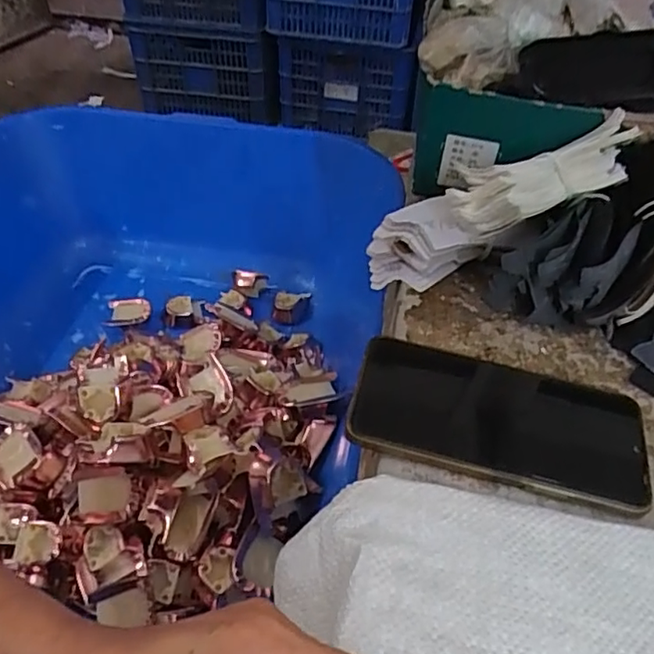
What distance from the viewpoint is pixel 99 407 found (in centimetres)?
46.1

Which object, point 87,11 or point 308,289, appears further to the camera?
point 87,11

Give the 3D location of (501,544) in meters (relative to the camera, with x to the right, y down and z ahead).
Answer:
(0.085, 0.105, 0.293)

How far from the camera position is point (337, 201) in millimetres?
819

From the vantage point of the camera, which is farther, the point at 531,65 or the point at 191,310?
the point at 191,310

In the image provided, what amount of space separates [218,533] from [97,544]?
0.088m

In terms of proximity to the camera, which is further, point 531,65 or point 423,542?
point 531,65

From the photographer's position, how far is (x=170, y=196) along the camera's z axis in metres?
0.840

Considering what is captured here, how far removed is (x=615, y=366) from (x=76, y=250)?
66.1cm

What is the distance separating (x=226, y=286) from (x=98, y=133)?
0.826 ft

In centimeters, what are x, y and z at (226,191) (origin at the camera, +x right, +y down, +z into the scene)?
(-13.7, -18.4, 82.1)

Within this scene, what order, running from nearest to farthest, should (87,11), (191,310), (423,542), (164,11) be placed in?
1. (423,542)
2. (191,310)
3. (164,11)
4. (87,11)

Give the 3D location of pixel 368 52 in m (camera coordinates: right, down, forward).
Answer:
(0.128, -0.850, 1.851)

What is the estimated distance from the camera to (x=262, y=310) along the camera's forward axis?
772mm

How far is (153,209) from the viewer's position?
0.860 m

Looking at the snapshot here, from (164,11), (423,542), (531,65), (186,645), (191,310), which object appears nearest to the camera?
(186,645)

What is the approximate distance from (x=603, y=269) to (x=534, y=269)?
1.59 inches

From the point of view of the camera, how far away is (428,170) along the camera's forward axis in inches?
19.44

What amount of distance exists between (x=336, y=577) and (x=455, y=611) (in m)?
0.058

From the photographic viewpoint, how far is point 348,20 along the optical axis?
6.033 feet

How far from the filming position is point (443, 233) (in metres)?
0.423

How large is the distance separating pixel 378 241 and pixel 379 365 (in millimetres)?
107

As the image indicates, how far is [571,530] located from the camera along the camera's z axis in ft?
0.986
